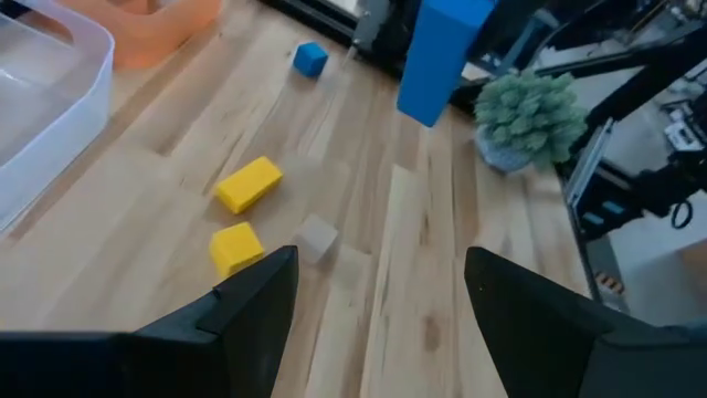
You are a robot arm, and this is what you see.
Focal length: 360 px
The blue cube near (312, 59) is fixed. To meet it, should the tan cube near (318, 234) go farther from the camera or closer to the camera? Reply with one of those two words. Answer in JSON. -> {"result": "farther"}
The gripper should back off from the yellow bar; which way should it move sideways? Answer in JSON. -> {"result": "right"}
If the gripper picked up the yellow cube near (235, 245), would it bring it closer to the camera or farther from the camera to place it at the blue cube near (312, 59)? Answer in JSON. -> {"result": "farther"}
